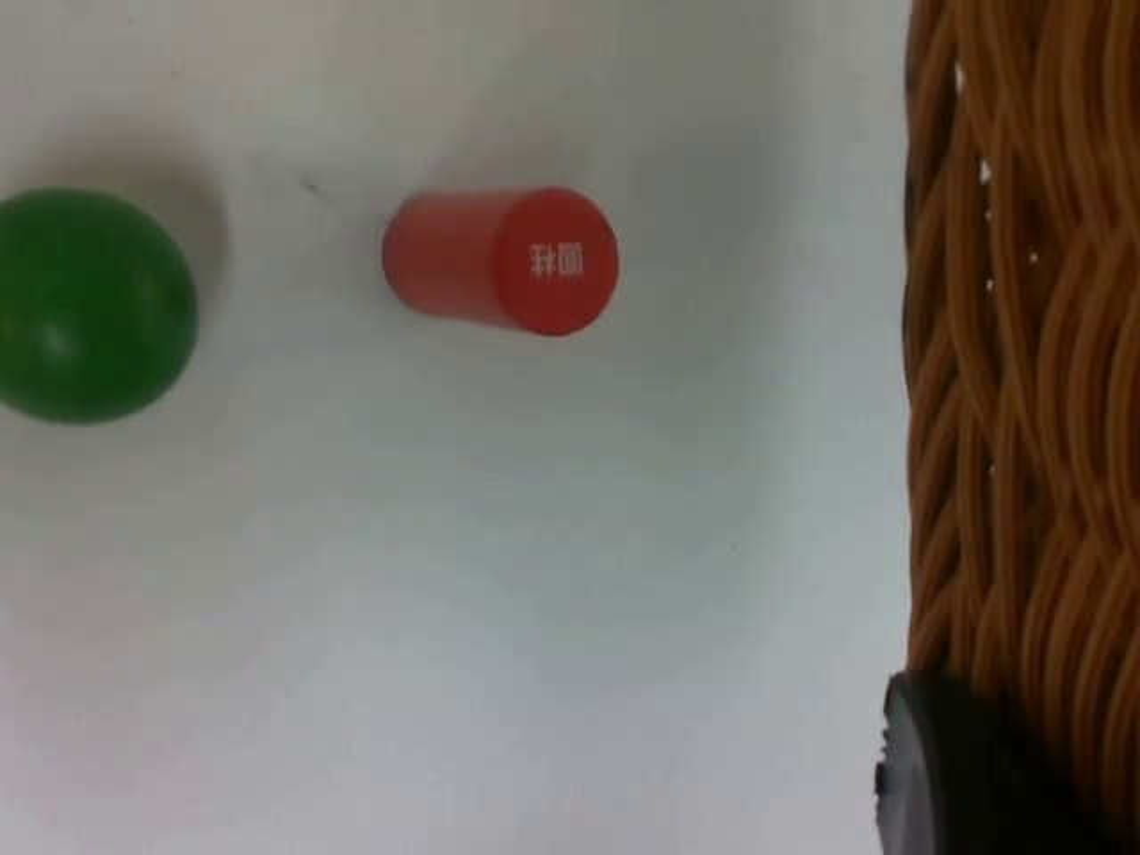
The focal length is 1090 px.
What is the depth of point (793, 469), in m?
0.336
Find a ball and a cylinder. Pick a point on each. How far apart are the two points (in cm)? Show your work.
Ball: pixel (81, 303), depth ≈ 19.4 cm
Cylinder: pixel (503, 262), depth ≈ 21.4 cm
Difference in the image plane ≈ 7.4 cm
Depth difference = 21.4 − 19.4 = 2.0 cm
Straight-line distance = √(difference in the image plane² + depth difference²) = √(7.4² + 2.0²) = 7.7 cm
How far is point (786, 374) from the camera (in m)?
0.329
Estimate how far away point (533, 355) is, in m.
0.286
